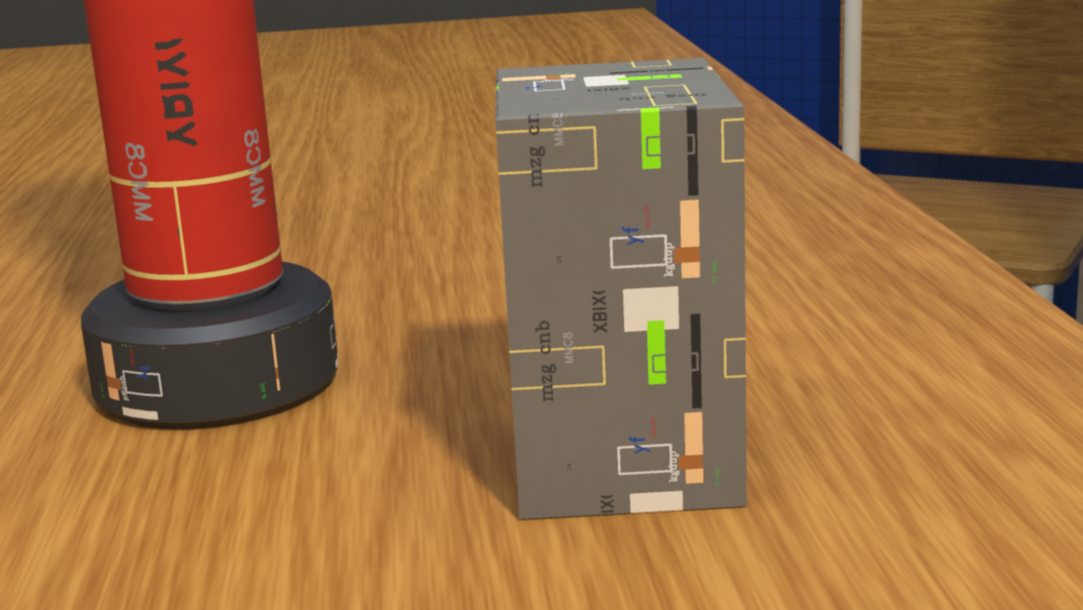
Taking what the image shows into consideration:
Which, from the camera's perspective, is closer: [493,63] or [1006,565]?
[1006,565]

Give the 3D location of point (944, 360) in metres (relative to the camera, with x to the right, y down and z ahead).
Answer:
(0.139, 0.019, 0.511)

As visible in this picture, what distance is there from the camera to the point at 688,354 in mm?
397

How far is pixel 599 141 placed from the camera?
14.89 inches

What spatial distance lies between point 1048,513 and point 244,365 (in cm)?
24.9

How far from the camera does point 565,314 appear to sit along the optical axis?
1.289ft

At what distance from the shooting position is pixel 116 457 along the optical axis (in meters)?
0.467

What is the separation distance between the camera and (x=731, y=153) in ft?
1.247

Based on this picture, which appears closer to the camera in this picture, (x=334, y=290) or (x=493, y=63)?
(x=334, y=290)

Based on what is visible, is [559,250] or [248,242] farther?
[248,242]

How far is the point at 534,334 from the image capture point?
0.394 metres

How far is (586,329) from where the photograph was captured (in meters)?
0.394

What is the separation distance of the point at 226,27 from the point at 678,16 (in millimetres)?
2250

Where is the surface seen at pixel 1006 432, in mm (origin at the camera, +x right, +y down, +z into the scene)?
(142, 39, 452)

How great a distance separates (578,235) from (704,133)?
42 millimetres

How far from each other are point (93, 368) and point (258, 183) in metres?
0.083

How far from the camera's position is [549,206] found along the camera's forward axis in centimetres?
38.3
